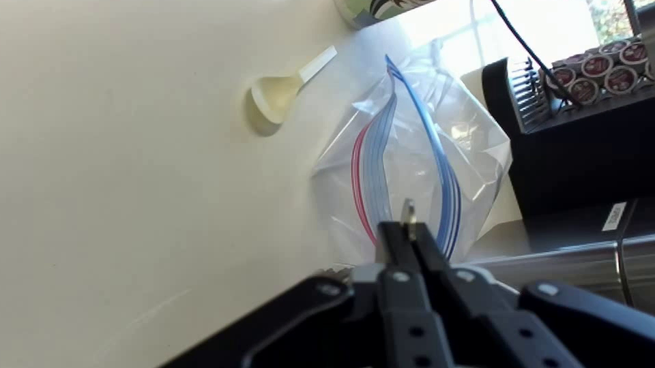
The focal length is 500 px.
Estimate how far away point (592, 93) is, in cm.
92.0
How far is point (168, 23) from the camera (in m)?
0.322
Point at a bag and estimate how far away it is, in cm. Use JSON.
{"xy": [417, 149], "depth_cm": 37.3}
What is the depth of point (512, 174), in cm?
77.3
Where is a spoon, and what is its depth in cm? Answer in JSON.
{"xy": [274, 91], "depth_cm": 37.3}
